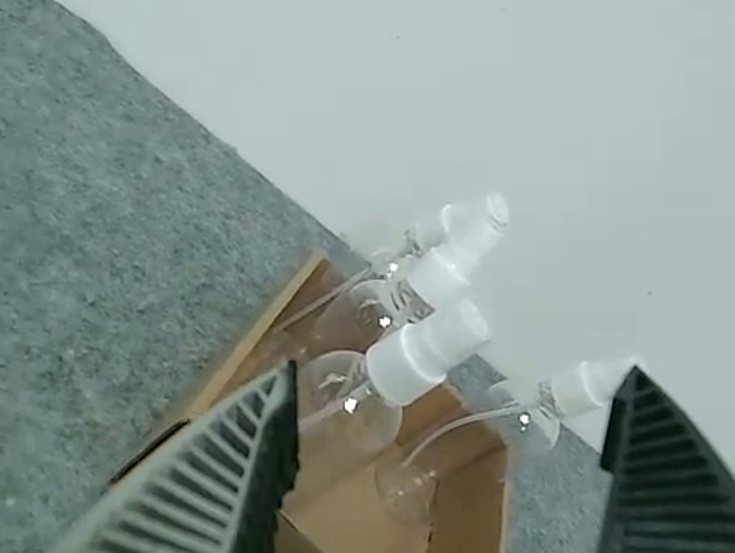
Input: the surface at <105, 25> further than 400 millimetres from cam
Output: yes
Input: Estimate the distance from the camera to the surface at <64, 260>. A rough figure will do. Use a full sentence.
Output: The surface at <64, 260> is at a depth of 369 millimetres.
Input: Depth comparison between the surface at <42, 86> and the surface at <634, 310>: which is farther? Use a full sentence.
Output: Measured from the camera, the farther of the surface at <42, 86> and the surface at <634, 310> is the surface at <634, 310>.
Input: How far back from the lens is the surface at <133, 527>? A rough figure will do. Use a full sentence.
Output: The range from the camera to the surface at <133, 527> is 90 millimetres.
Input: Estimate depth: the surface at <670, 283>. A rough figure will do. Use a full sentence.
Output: The picture puts the surface at <670, 283> at a depth of 592 millimetres.
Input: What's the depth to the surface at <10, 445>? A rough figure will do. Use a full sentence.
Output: From the lens, the surface at <10, 445> is about 280 millimetres away.
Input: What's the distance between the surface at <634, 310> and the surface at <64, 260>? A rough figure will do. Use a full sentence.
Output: Between the surface at <634, 310> and the surface at <64, 260>, the distance is 458 millimetres.
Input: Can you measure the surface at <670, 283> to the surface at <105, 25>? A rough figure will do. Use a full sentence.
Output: The direct distance between the surface at <670, 283> and the surface at <105, 25> works out to 492 millimetres.
